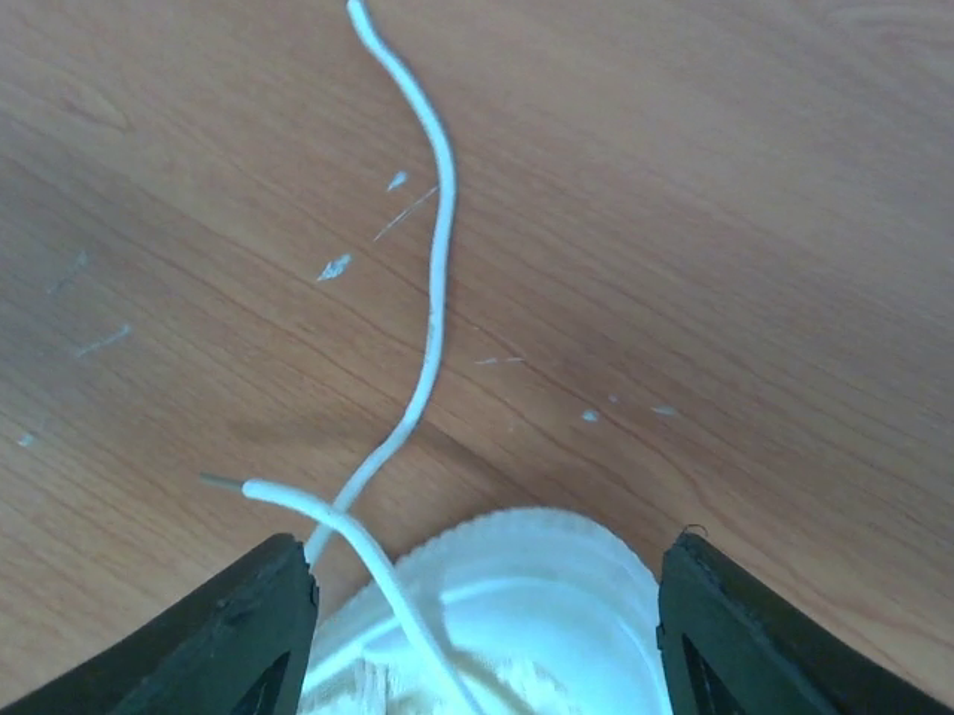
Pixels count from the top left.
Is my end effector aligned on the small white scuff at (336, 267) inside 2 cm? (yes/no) no
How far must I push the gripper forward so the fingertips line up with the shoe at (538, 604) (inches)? 1
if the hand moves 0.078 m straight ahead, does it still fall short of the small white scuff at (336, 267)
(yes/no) yes
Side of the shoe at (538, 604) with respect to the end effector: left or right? right
